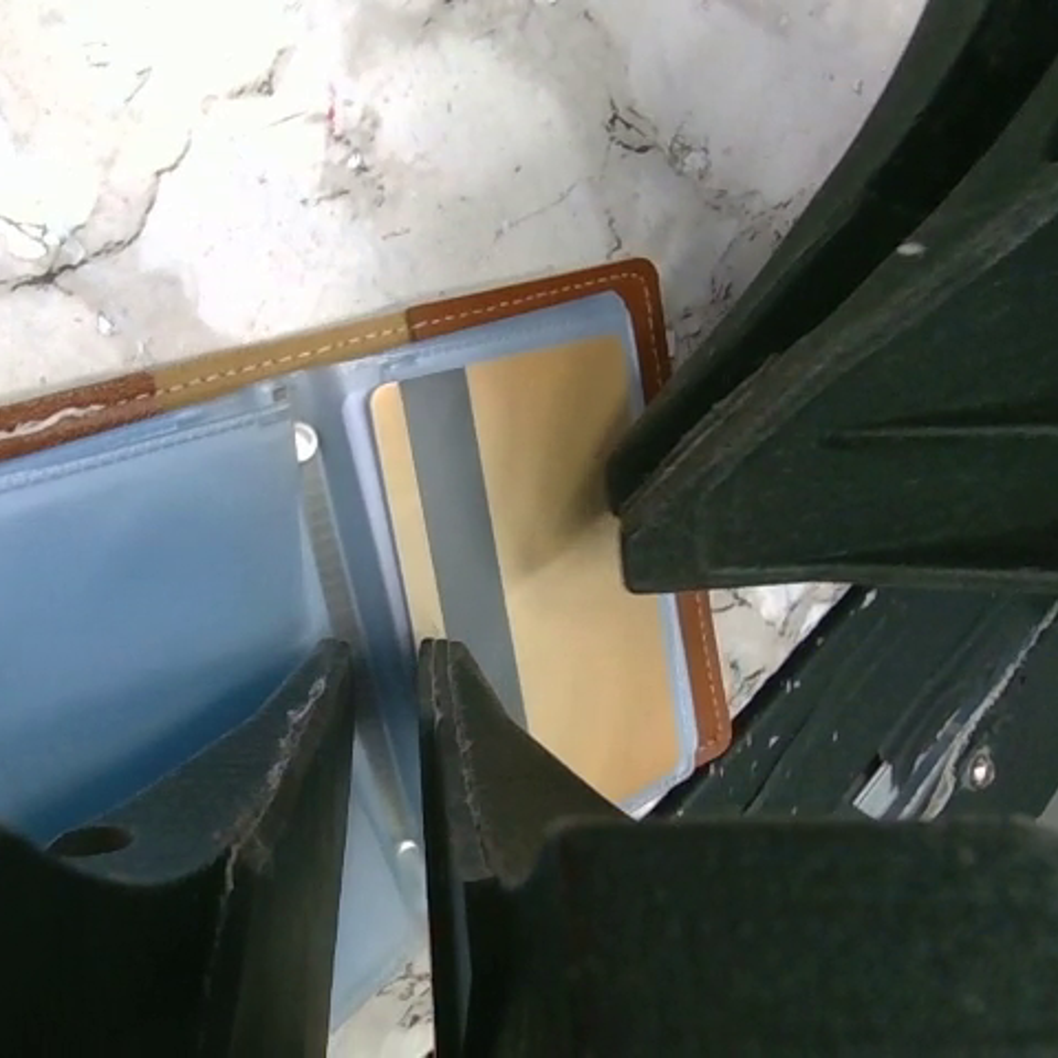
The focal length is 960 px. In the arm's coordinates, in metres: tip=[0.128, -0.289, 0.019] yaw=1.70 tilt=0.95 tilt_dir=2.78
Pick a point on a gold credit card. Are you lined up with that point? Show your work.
Gold credit card: at (501, 428)
Going straight down, the gripper lands at: (372, 654)
Offset right in the picture: about 0.026 m
Offset up in the picture: about 0.036 m
Picture right, in the arm's axes = (cos(yaw), sin(yaw)) = (cos(1.70), sin(1.70)) = (-0.129, 0.992)
Picture up, in the arm's axes = (-sin(yaw), cos(yaw)) = (-0.992, -0.129)
Move = offset right * picture right + offset up * picture up = 0.026 * (-0.129, 0.992) + 0.036 * (-0.992, -0.129) = (-0.039, 0.021) m
New position = tip + move = (0.128, -0.289) + (-0.039, 0.021) = (0.089, -0.268) m
Distance to move = sqrt((-0.039)^2 + 0.021^2) = 0.044 m
Lined up (within 0.02 m)? 0.044 >= 0.02, so no
